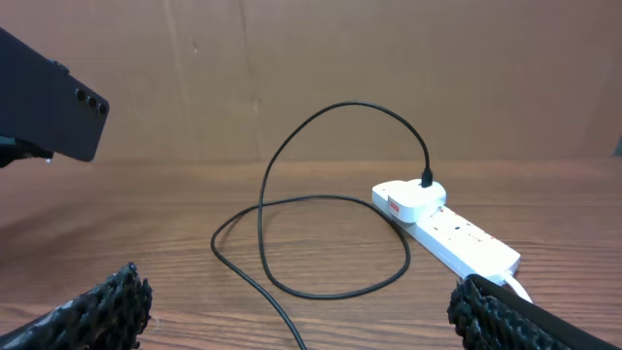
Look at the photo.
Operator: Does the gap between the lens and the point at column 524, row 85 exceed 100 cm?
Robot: no
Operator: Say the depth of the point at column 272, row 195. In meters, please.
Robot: 0.518 m
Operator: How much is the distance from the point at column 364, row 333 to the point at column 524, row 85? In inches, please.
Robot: 19.8 in
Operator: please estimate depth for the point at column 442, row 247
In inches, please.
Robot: 13.7 in
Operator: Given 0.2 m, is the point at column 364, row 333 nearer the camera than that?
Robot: no
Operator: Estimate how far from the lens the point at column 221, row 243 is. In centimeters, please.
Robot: 41.4 cm
